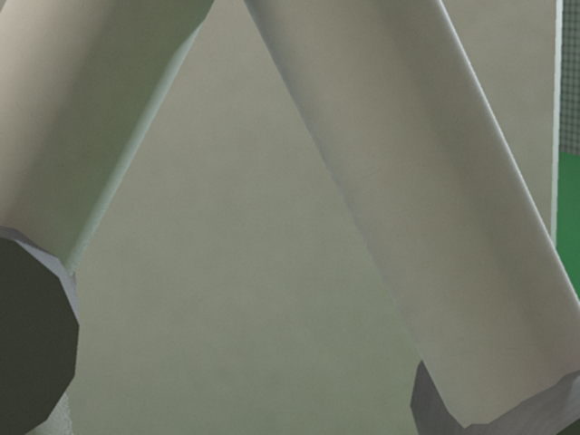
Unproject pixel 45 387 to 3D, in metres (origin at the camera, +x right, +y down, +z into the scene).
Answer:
(-0.076, 0.053, 0.267)

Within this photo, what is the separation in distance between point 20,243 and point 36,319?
2.4 cm

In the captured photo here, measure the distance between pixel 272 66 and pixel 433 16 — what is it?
36.1 centimetres

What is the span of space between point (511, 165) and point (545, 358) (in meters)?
0.063

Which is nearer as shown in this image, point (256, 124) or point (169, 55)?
point (169, 55)

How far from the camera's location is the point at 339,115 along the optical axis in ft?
0.883

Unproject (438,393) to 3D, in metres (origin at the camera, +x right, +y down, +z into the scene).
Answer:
(0.055, 0.065, 0.320)

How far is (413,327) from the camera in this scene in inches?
11.56

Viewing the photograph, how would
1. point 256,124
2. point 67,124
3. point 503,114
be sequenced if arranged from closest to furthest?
point 67,124 < point 503,114 < point 256,124

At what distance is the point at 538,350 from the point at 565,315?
1.6 centimetres

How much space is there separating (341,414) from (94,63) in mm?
480

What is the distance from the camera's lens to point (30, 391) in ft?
0.874

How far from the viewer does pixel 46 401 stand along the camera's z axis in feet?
0.882

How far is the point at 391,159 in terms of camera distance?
0.267 metres

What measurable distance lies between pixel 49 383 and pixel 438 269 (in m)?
0.127

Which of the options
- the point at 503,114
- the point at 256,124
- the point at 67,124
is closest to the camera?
the point at 67,124

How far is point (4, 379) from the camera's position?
263 millimetres

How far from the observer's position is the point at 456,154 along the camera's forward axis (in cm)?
26.7

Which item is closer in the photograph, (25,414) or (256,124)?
(25,414)

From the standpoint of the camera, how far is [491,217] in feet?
0.890

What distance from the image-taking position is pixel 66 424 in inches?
12.20

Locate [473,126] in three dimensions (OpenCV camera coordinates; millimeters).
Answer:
(57, -28, 270)

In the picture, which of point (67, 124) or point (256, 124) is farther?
point (256, 124)
